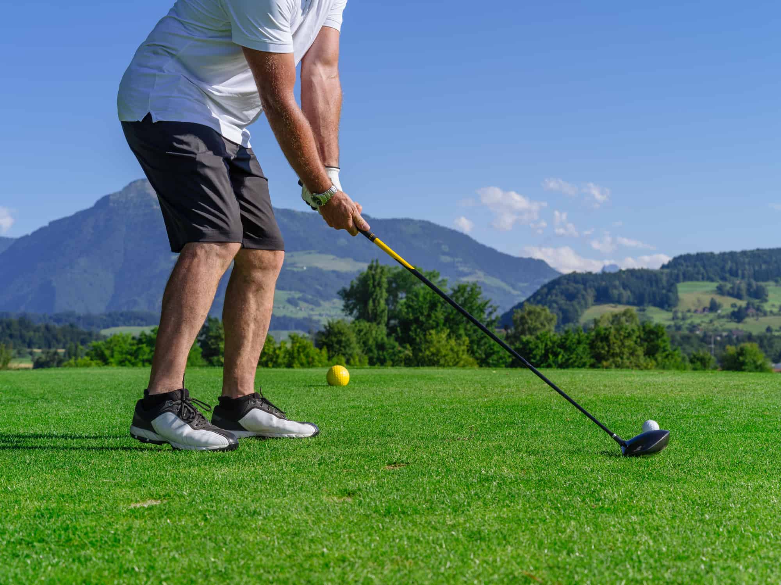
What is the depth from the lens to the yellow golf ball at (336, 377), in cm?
817.2
